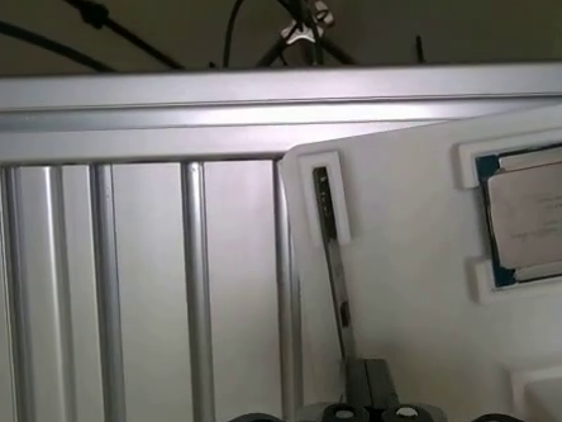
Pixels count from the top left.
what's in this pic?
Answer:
A wrist camera view of a white tray holding a processor and a thin stick-like module, resting on a ribbed silver metal surface with dark cables beyond its edge.
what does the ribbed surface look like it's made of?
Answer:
It looks like silver metal, probably aluminum.
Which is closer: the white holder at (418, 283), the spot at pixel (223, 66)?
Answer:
the white holder at (418, 283)
